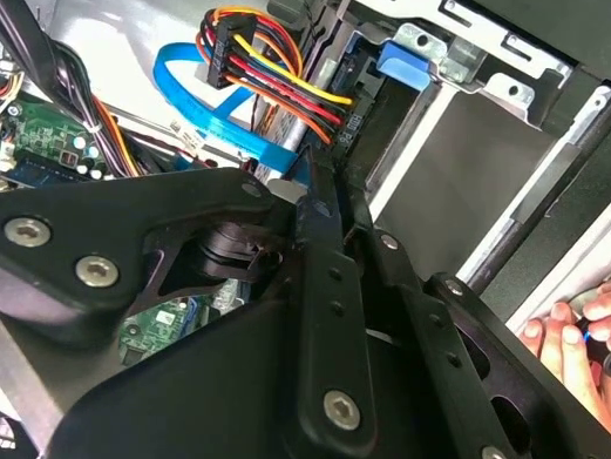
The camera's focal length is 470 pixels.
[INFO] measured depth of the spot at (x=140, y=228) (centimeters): 8.4
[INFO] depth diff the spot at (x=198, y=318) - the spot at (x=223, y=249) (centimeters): 23.5
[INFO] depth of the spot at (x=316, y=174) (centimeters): 14.2
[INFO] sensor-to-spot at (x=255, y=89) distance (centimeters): 15.6
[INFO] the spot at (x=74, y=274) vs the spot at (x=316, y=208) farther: spot at (x=316, y=208)
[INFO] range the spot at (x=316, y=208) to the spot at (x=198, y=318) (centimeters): 25.0
